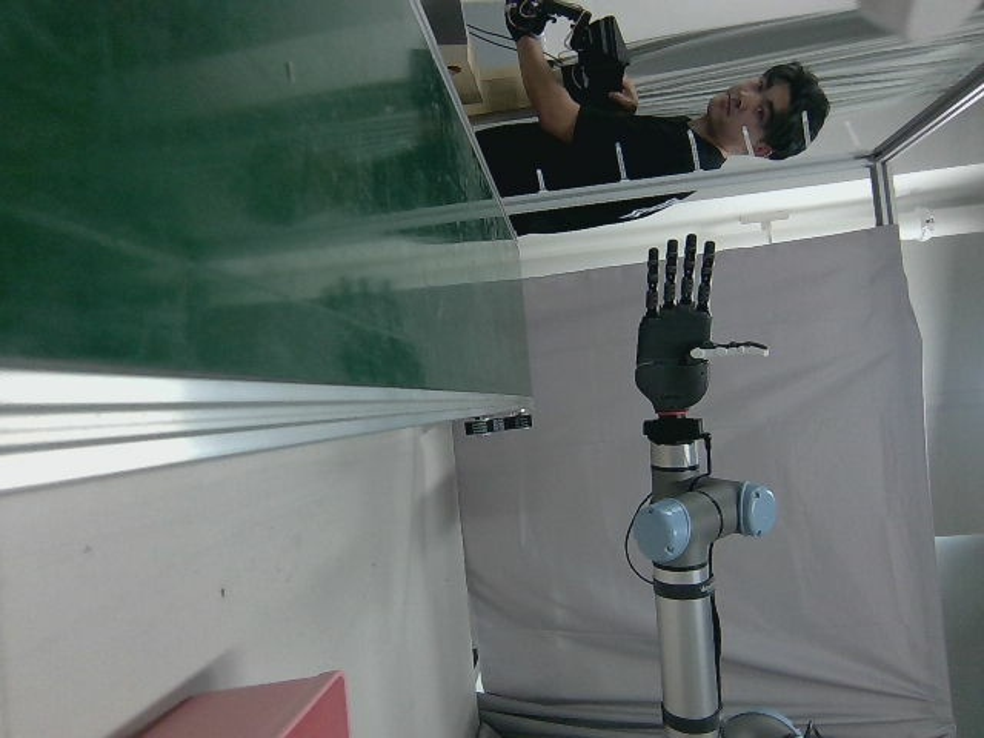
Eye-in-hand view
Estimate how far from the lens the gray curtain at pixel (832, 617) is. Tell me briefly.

Seen from the camera, the gray curtain at pixel (832, 617) lies at a depth of 139.2cm.

